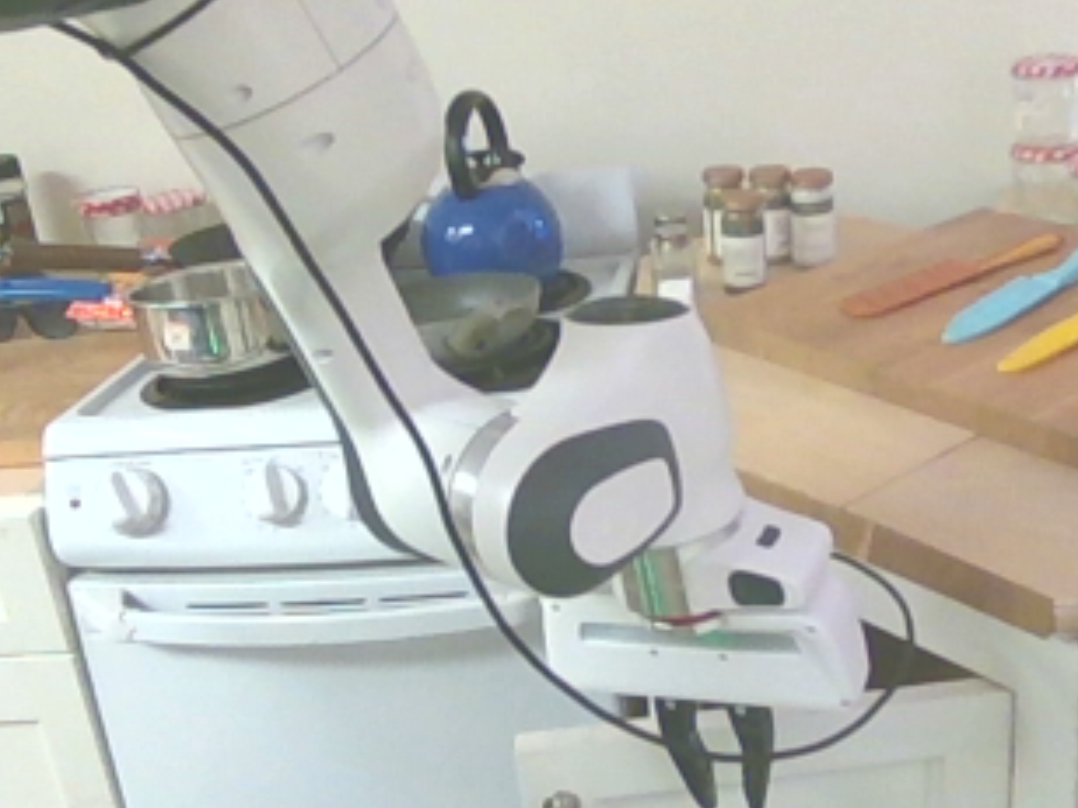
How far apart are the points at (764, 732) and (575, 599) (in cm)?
14.2
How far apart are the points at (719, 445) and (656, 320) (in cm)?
8.5
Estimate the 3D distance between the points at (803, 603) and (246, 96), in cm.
40.8
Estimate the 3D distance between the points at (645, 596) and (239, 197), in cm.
32.9
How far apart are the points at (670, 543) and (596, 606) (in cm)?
9.5
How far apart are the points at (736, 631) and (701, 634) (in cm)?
2.3
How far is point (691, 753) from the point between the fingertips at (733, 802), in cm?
4.9
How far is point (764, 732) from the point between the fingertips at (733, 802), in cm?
7.0
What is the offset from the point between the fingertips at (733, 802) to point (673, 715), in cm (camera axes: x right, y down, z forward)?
-3.9, -6.3, -2.7
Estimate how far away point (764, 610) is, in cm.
77.5
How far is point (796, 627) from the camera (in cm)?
78.3
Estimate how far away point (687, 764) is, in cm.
87.2
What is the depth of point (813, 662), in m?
0.790
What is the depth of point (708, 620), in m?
0.809
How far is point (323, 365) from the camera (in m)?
0.704
